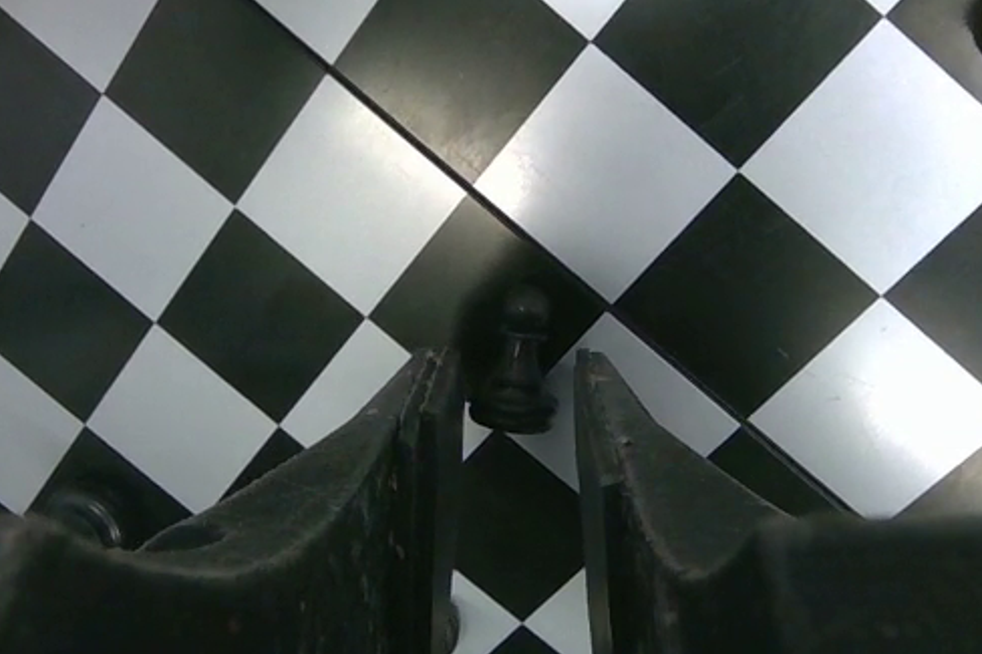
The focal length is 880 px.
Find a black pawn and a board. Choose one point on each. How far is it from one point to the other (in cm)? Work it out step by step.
Black pawn: at (514, 405), depth ≈ 14.8 cm
Board: at (343, 51), depth ≈ 14.7 cm
Offset in the image plane ≈ 6.6 cm
Depth offset = 14.8 − 14.7 = 0.1 cm
Total distance = √(offset in the image plane² + depth offset²) = √(6.6² + 0.1²) = 6.6 cm
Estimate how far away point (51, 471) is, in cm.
18.7
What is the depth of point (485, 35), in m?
0.142
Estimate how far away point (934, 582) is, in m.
0.032
